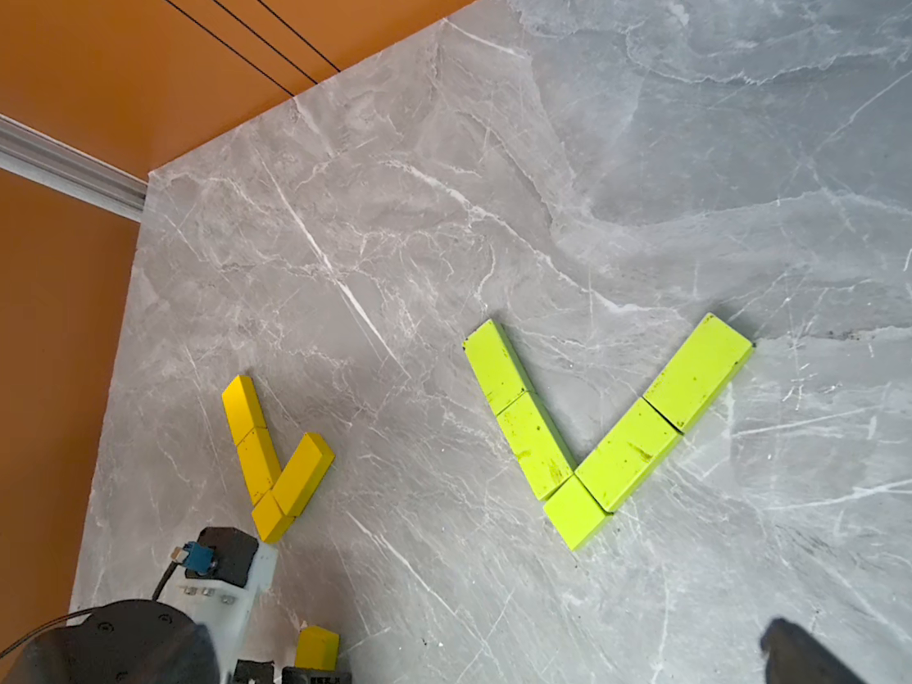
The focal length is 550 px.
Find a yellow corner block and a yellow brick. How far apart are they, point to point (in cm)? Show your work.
Yellow corner block: pixel (242, 408), depth ≈ 53.3 cm
Yellow brick: pixel (297, 483), depth ≈ 47.1 cm
Gap in the image plane ≈ 9.1 cm
Depth gap = 53.3 - 47.1 = 6.2 cm
Distance = √(gap in the image plane² + depth gap²) = √(9.1² + 6.2²) = 11.0 cm
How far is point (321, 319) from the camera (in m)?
0.525
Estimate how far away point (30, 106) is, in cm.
65.0
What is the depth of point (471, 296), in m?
0.435
